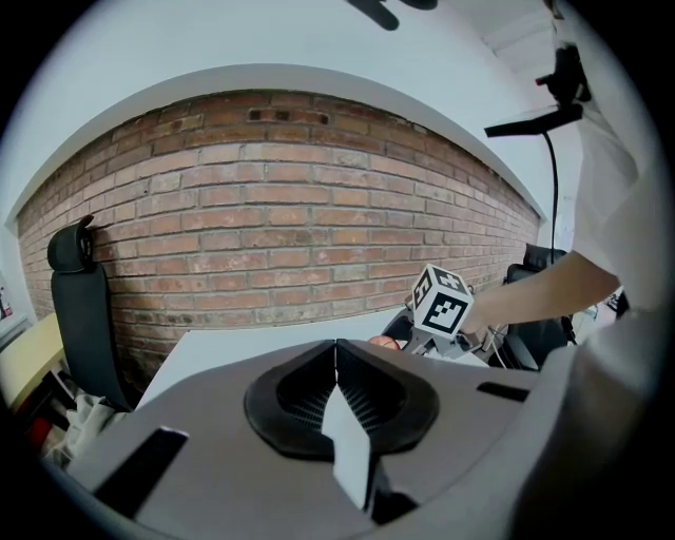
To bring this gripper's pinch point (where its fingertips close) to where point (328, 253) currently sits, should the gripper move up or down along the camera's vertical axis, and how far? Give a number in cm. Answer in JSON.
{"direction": "up", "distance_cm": 9.5}

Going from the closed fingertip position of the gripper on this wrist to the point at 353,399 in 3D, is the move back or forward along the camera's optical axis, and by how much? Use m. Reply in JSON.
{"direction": "back", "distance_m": 0.028}

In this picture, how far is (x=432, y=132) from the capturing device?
456 millimetres

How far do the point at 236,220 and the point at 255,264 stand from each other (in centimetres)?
12.7

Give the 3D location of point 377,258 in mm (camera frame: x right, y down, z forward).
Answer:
(135, -29, 520)

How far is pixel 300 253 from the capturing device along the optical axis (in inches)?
17.40

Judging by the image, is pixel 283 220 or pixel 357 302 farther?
pixel 357 302

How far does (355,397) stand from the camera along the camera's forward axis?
8.0 cm

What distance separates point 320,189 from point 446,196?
0.52 meters

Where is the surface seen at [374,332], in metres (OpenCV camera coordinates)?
(0.119, 0.204, 0.467)

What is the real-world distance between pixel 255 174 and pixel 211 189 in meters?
0.12

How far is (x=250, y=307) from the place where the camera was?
43.5cm

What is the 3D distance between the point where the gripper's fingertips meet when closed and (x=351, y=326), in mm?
415

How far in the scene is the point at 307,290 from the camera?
47.6cm

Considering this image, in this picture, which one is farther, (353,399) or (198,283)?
(198,283)

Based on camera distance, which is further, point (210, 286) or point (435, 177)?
point (435, 177)

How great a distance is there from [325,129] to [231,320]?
0.63m

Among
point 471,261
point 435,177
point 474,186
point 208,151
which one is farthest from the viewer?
point 471,261

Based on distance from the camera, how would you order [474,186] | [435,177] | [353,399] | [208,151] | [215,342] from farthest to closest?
[474,186], [435,177], [215,342], [208,151], [353,399]

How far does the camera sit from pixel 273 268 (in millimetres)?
431

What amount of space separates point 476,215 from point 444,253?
320mm

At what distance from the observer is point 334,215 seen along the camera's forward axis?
44.4 centimetres

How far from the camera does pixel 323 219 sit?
0.44 meters

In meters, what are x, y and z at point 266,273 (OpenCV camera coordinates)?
(-0.199, 0.017, 0.427)

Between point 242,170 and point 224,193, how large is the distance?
0.08 metres

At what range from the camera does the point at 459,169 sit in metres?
0.54

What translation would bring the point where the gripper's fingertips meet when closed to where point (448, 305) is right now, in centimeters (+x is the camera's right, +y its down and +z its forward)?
(13.7, -0.4, 6.8)
